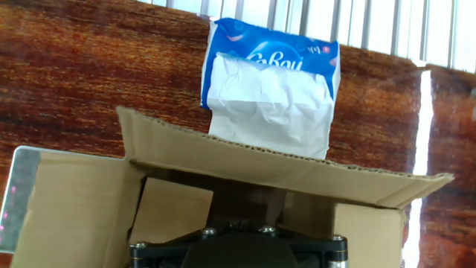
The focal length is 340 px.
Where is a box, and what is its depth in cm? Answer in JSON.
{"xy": [346, 200], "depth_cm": 25.0}
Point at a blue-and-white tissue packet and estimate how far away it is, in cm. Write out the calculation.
Pixel: (271, 69)
Opposite edges: (202, 75), (335, 99)
Apparent size = √((335 - 202)² + (99 - 75)²) = 135 px
Actual size ≈ 14.0 cm
Depth = focal length × actual size / apparent size = 340 × 14.0 / 135 = 35.3 cm
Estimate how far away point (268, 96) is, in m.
0.345
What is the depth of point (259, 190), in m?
0.382
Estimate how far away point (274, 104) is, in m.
0.347
